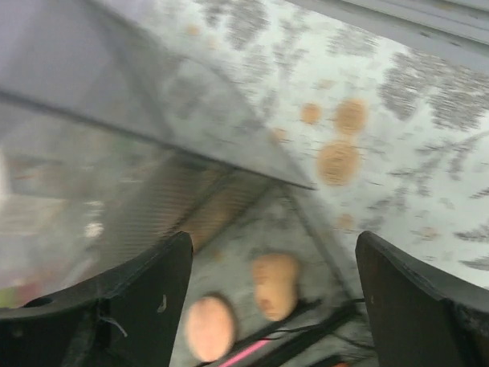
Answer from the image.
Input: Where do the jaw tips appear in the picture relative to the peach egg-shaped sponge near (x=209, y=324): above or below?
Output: Above
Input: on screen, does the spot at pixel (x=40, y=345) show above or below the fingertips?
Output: Below
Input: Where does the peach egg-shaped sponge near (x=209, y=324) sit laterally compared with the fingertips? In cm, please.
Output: Left: 6.2 cm
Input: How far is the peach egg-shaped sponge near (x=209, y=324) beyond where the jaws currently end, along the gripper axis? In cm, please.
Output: Approximately 3.5 cm
